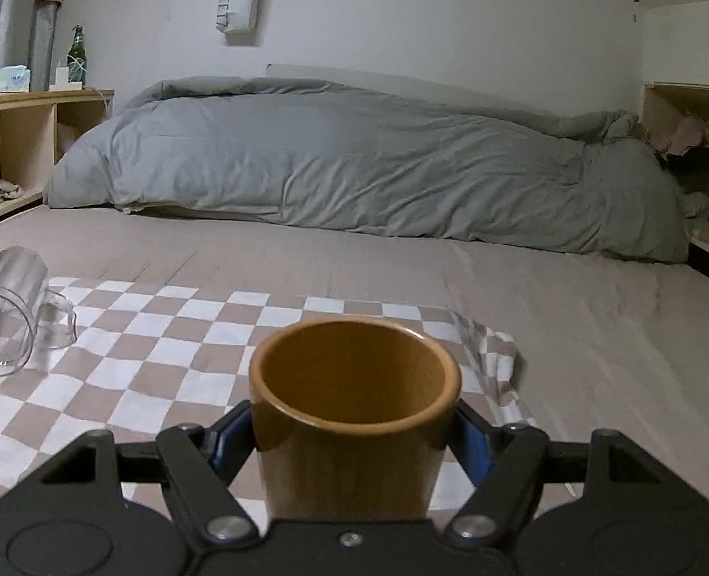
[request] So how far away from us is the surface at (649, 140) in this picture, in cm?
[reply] The camera is 125.0 centimetres from the surface at (649, 140).
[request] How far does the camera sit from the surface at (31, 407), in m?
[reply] Approximately 0.232 metres.
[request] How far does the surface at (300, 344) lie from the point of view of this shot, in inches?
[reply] The depth is 5.4 inches.
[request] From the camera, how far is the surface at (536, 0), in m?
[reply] I'd estimate 1.124 metres.
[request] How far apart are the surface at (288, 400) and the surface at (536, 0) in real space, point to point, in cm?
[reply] The distance is about 160.3 centimetres.
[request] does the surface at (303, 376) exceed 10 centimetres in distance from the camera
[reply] yes
